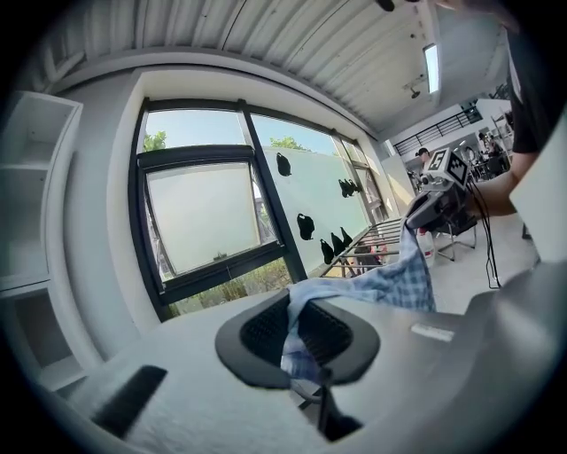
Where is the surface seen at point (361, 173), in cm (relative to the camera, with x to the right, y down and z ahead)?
(142.3, -97.6, 228.5)

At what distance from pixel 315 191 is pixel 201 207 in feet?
3.605

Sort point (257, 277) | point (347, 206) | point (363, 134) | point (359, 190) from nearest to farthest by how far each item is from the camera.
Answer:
1. point (257, 277)
2. point (347, 206)
3. point (359, 190)
4. point (363, 134)

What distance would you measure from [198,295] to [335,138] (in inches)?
105.22

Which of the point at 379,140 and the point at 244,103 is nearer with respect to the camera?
the point at 244,103

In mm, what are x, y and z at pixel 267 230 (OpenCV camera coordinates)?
(-153, 53, 1028)

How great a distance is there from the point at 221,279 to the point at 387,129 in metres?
4.531

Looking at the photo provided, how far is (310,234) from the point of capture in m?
1.226

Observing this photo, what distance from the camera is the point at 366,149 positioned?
2.361 metres

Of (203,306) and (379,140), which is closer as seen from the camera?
(203,306)

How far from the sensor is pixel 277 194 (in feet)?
3.301

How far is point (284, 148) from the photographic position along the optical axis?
51.37 inches

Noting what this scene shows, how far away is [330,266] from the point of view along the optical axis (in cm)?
76.3

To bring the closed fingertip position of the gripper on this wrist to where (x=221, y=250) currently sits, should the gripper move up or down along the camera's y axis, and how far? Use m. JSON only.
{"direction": "down", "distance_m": 0.125}

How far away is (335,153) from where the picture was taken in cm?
192.7

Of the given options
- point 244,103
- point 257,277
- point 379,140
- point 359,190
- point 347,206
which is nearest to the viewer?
point 257,277

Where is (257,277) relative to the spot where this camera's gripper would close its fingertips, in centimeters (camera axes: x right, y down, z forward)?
(-22.0, 33.4, 79.8)

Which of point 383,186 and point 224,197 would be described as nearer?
point 224,197

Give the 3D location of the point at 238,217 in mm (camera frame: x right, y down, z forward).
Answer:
(-355, -48, 952)

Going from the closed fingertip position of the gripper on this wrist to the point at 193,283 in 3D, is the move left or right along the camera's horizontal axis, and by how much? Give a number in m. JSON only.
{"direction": "left", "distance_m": 0.514}

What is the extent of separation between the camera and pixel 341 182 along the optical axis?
5.743 feet

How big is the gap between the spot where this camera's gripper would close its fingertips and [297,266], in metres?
0.893

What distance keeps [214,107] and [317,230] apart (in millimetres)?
1558

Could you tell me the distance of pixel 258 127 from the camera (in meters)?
1.184

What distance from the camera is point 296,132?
150.1cm

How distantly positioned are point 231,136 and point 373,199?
252.9 centimetres

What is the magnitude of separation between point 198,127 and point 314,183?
123.4 centimetres
